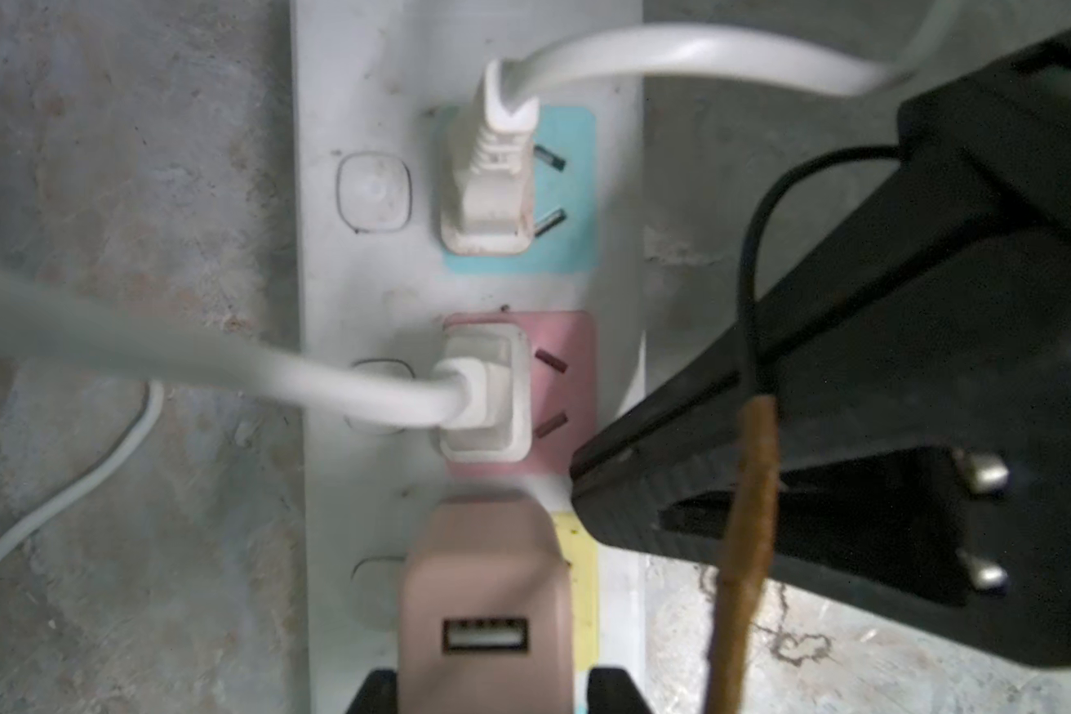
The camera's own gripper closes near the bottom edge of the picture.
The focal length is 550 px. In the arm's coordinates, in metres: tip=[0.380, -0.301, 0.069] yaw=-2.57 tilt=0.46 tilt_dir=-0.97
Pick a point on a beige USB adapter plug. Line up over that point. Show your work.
Beige USB adapter plug: at (486, 564)
Spot straight below the gripper: (499, 690)
Offset right in the picture ≈ -0.002 m
Offset up in the picture ≈ 0.025 m
Picture right, in the arm's axes = (cos(yaw), sin(yaw)) = (cos(-2.57), sin(-2.57)) = (-0.841, -0.541)
Picture up, in the arm's axes = (-sin(yaw), cos(yaw)) = (0.541, -0.841)
Move = offset right * picture right + offset up * picture up = -0.002 * (-0.841, -0.541) + 0.025 * (0.541, -0.841) = (0.015, -0.020) m
Target = tip + move = (0.380, -0.301) + (0.015, -0.020) = (0.395, -0.321) m
Length of the move = sqrt(0.015^2 + (-0.020)^2) = 0.025 m
Lined up to begin with (within 0.02 m)? 0.025 >= 0.02, so no
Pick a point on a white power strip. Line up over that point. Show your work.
White power strip: at (384, 56)
Spot straight below the gripper: (499, 690)
Offset right in the picture ≈ -0.025 m
Offset up in the picture ≈ 0.116 m
Picture right, in the arm's axes = (cos(yaw), sin(yaw)) = (cos(-2.57), sin(-2.57)) = (-0.841, -0.541)
Picture up, in the arm's axes = (-sin(yaw), cos(yaw)) = (0.541, -0.841)
Move = offset right * picture right + offset up * picture up = -0.025 * (-0.841, -0.541) + 0.116 * (0.541, -0.841) = (0.084, -0.084) m
Target = tip + move = (0.380, -0.301) + (0.084, -0.084) = (0.464, -0.385) m
Length of the move = sqrt(0.084^2 + (-0.084)^2) = 0.119 m
Lined up to begin with (within 0.02 m)? 0.119 >= 0.02, so no
